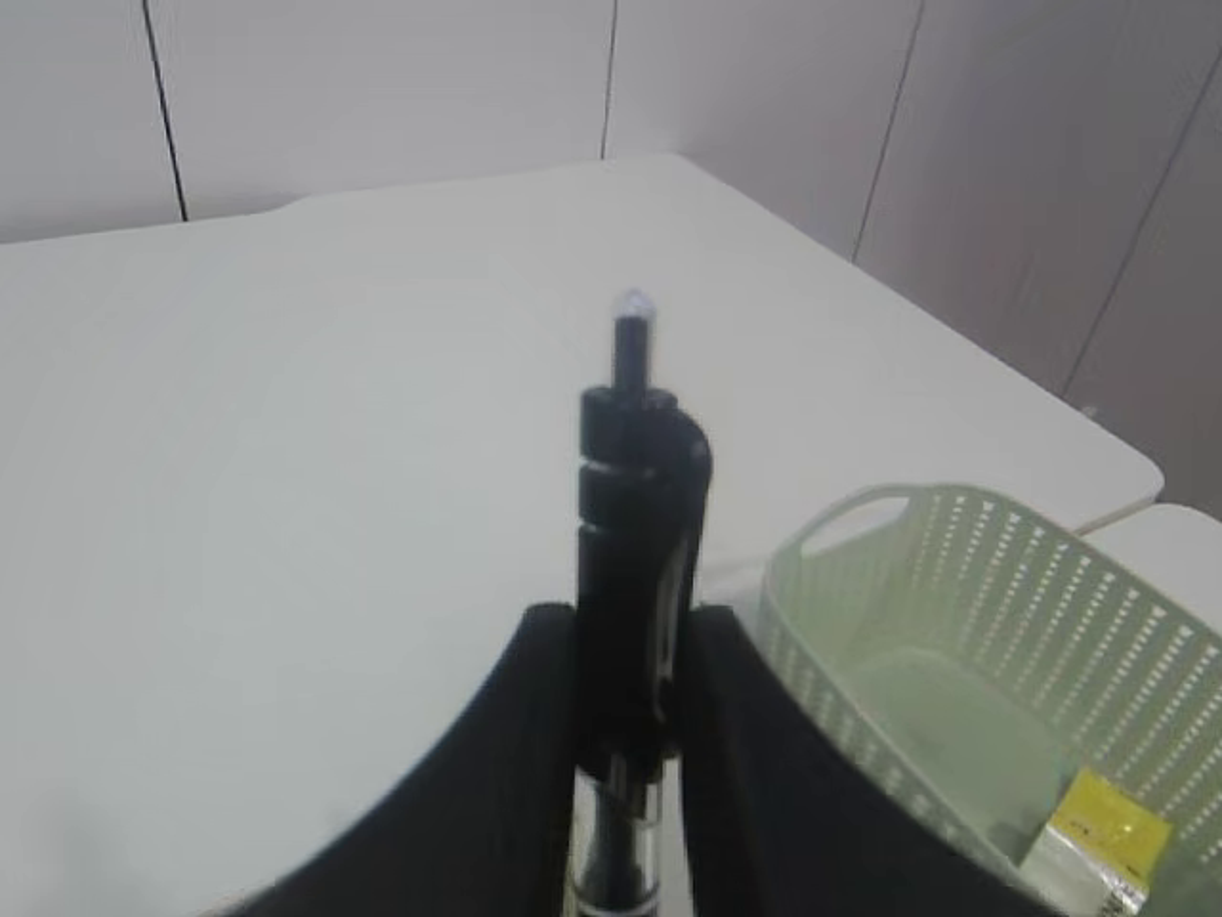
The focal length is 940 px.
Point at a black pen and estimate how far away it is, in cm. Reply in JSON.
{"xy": [631, 554], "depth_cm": 10.8}
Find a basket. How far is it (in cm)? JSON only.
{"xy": [898, 575], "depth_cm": 45.1}
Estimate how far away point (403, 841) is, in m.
0.070
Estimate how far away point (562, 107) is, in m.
0.904
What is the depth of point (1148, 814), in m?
0.395
